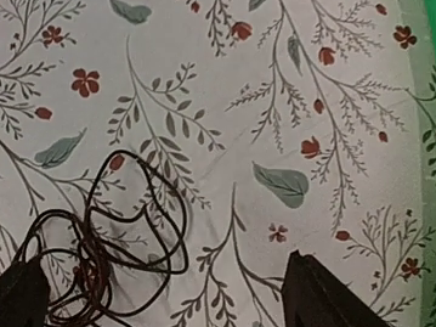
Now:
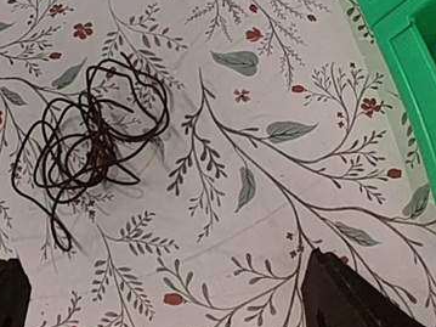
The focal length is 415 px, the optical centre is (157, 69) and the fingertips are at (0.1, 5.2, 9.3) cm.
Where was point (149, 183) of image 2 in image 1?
[146, 322]
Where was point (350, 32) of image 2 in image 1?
[419, 166]
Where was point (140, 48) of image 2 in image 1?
[161, 133]
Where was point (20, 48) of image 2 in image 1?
out of view
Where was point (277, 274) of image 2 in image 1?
out of view
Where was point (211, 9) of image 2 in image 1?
[266, 93]
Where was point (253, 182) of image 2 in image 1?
out of view
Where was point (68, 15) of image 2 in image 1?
[68, 49]
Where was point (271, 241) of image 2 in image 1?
out of view
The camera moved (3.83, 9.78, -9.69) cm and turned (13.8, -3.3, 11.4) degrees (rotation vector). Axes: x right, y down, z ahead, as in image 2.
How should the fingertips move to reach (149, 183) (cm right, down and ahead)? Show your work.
Match in image 1: (146, 322)
Lens distortion: too large to triangulate
Estimated depth ≈ 24.6 cm
Right of the camera ≈ -0.5 cm
Down from the camera ≈ 7.0 cm
From the fingertips = (right, down, depth) − fingertips = (-0.5, 7.0, 24.6) − (0.1, 5.2, 9.3) = (-0.6, 1.8, 15.3) cm
Between the fingers? no
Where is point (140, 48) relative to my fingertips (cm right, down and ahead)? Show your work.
Match in image 1: (161, 133)
Lens distortion: small
Corrected for the turn = (161, 133) rotated by (-13.8, 3.3, -11.4) degrees = (210, 236)
Disparity in y = 236 − 48 = 188 px
Pixels from centre = 236 − 69 = 167 px
Depth = (focal length × move down − pixels from centre × move ahead) / disparity = (415 × 9.78 − 167 × (-9.69)) / 188 = (4058.7 − (-1618.23)) / 188 = 5676.93 / 188 = 30.2 cm
Right of the camera = (x − centre x) × depth / focal length = (140 − 157) × 30.2 / 415 = -1.2 cm
Down from the camera = (y − centre y) × depth / focal length = (48 − 69) × 30.2 / 415 = -1.5 cm
From the fingertips = (right, down, depth) − fingertips = (-1.2, -1.5, 30.2) − (0.1, 5.2, 9.3) = (-1.3, -6.7, 20.9) cm
Between the fingers? no
